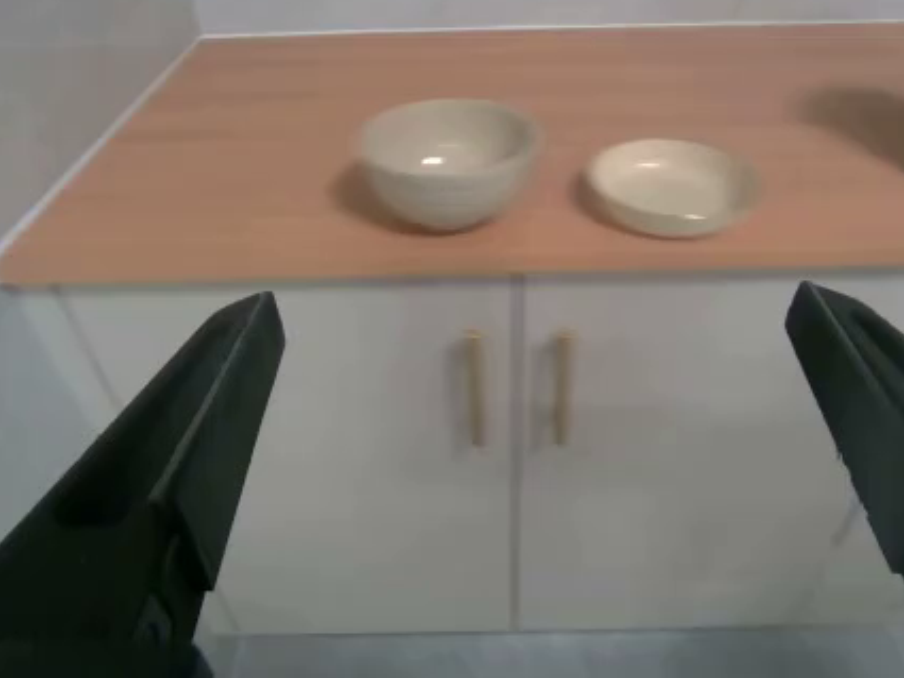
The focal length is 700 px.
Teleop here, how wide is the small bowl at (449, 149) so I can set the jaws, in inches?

5.0

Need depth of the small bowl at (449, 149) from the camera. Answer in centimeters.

61.0

